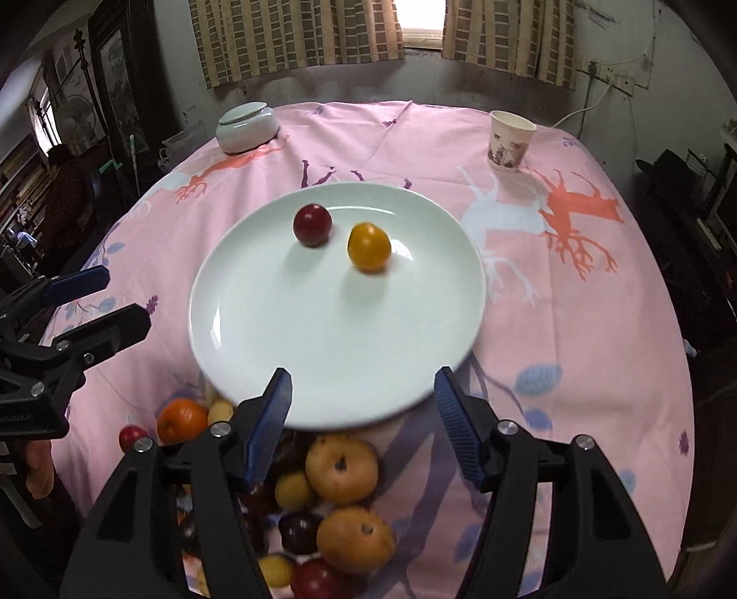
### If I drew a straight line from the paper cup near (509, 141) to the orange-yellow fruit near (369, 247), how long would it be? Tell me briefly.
About 28.3 cm apart.

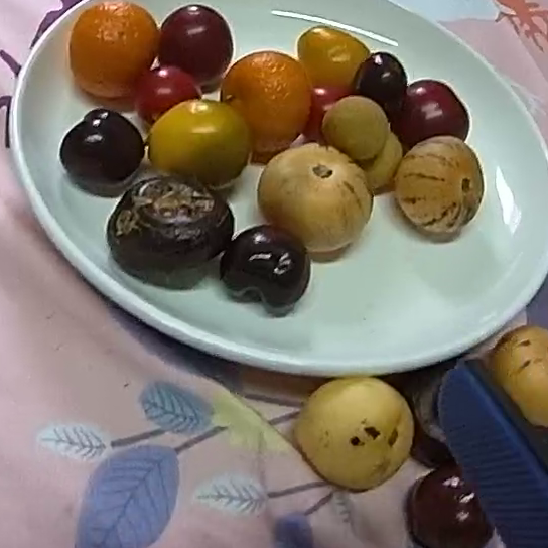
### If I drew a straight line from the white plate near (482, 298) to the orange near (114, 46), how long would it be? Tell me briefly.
About 19.4 cm apart.

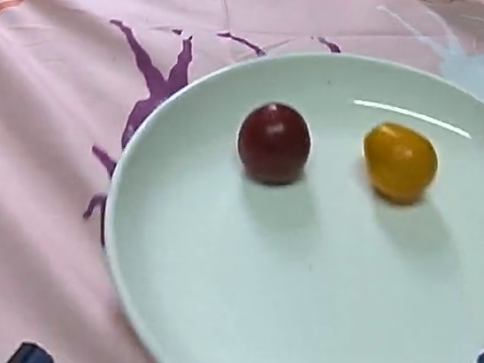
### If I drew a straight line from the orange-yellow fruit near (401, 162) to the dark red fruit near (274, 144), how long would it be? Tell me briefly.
About 6.8 cm apart.

